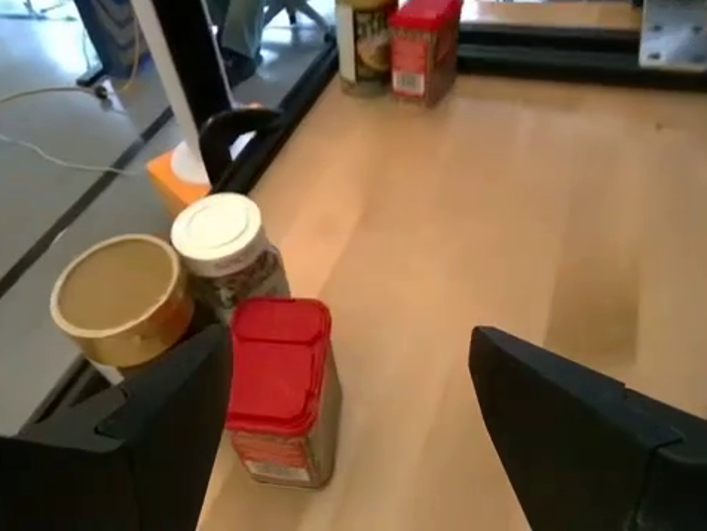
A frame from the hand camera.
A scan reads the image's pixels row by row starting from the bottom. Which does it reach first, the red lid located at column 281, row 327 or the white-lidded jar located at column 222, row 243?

the red lid

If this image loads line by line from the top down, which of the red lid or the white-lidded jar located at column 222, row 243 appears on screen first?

the white-lidded jar

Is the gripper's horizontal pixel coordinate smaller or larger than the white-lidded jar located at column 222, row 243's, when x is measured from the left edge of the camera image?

larger

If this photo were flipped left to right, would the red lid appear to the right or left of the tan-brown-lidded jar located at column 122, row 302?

left

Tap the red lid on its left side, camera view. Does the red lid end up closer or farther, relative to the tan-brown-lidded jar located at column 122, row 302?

farther

